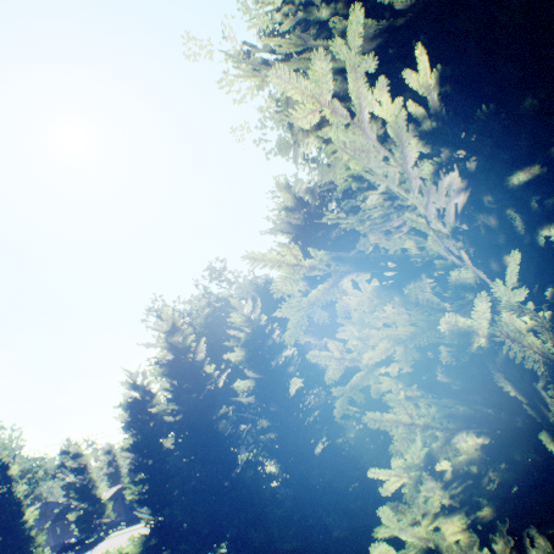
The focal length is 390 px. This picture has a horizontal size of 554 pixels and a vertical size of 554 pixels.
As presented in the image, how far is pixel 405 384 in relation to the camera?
271 inches

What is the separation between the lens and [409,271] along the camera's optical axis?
17.5 feet

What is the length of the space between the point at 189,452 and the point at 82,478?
5849 centimetres

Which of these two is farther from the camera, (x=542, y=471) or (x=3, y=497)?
(x=3, y=497)

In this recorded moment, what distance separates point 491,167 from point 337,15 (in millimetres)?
4512

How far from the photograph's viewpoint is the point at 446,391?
663 cm

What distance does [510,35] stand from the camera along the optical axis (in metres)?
5.72

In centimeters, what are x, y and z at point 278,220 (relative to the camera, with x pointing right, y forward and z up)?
(10, 2045, 289)

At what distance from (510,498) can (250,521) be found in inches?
751

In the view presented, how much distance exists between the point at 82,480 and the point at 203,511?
5981 cm

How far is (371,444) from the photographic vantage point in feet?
50.4

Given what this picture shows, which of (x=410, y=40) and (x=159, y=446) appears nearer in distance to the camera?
(x=410, y=40)

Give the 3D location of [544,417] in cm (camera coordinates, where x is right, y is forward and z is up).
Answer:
(201, 287, -107)

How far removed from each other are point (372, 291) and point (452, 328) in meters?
2.36

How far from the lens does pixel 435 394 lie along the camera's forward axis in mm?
5384

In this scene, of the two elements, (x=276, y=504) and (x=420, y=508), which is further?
(x=276, y=504)

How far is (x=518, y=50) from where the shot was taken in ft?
15.1

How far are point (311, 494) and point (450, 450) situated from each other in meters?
14.9

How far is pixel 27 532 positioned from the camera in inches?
1862

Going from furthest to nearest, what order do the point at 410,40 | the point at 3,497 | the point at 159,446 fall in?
the point at 3,497
the point at 159,446
the point at 410,40

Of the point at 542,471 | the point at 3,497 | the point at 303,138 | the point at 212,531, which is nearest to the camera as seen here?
the point at 542,471

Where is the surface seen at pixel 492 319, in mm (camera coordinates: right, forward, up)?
(2762, 4962, -553)

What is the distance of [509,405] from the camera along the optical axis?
495 cm
